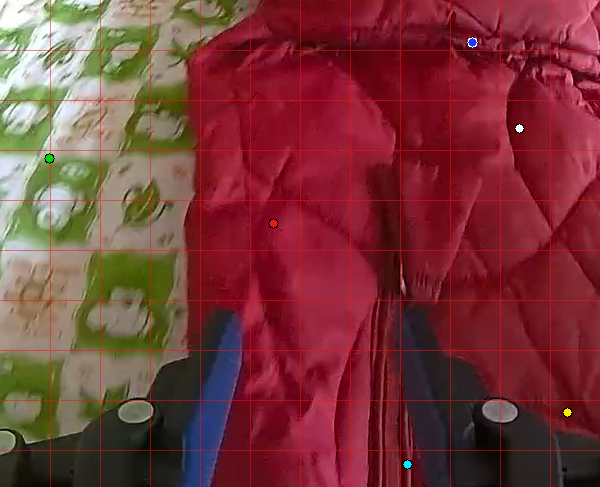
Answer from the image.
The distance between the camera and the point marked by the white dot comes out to 21.8 centimeters.
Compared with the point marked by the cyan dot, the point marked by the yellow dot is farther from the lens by 2.2 centimeters.
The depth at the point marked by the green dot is 19.9 centimeters.
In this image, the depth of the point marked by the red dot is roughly 17.2 centimeters.
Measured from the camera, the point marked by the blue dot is 22.2 centimeters away.
